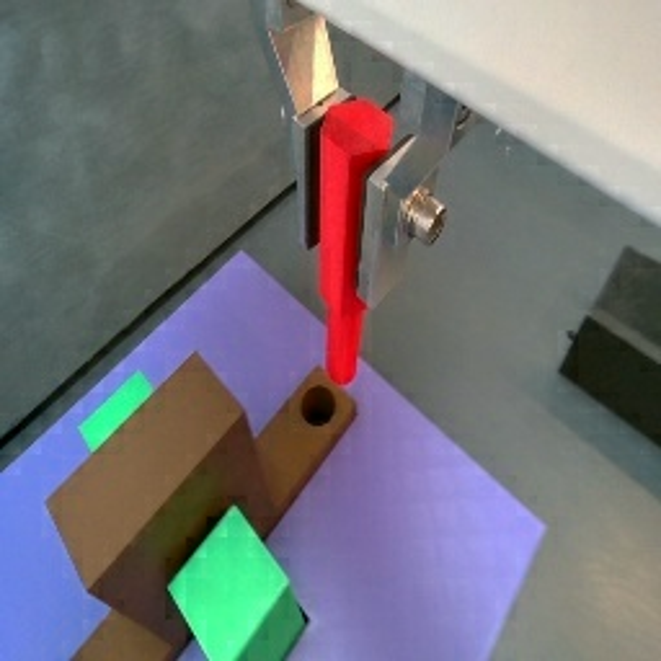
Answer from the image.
Question: What's the distance from my viewpoint to the spot at x=592, y=559? Report lengths in m.
Answer: 0.233

Question: What's the distance from my viewpoint to the spot at x=429, y=58? Report lengths in m.
Answer: 0.072

Question: What's the distance from my viewpoint to the spot at x=334, y=386? Report lengths in m.
Answer: 0.225

Question: What's the distance from my viewpoint to the spot at x=507, y=605? Report lengths in m.
Answer: 0.176

Question: What's the distance from my viewpoint to the spot at x=579, y=546? Report lengths in m.
Answer: 0.237

